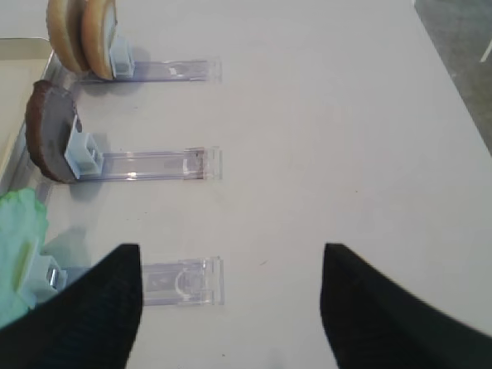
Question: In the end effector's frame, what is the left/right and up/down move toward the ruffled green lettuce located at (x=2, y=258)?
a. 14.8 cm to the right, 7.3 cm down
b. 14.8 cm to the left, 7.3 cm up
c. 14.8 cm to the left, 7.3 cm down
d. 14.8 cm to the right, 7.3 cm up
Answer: c

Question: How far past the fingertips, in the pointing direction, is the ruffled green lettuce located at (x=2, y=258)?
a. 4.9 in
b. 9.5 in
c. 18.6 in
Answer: a

